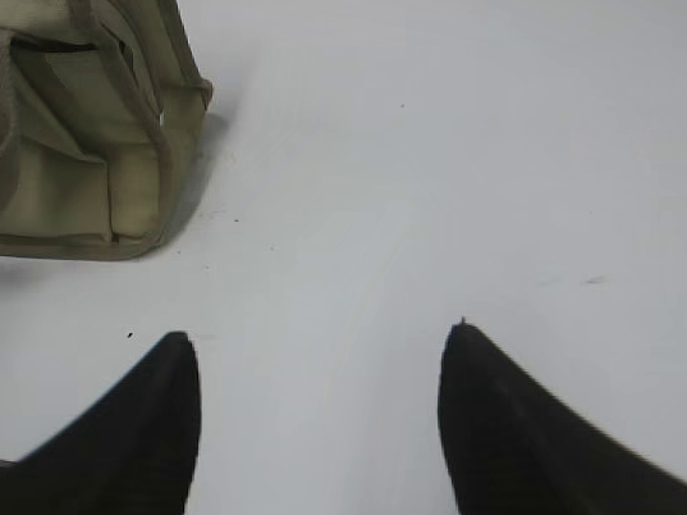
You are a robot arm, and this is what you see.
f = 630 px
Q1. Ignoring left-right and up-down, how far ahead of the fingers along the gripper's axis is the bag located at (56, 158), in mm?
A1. I'd say 284 mm.

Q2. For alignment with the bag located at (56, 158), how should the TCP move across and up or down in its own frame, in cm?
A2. You'd move 15.8 cm to the left and 3.7 cm down.

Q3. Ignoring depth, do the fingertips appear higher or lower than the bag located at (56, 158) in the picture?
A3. In the picture, the fingertips appear lower than the bag located at (56, 158).

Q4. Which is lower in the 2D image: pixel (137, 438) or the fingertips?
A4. In the 2D image, pixel (137, 438) appears lower than the fingertips.

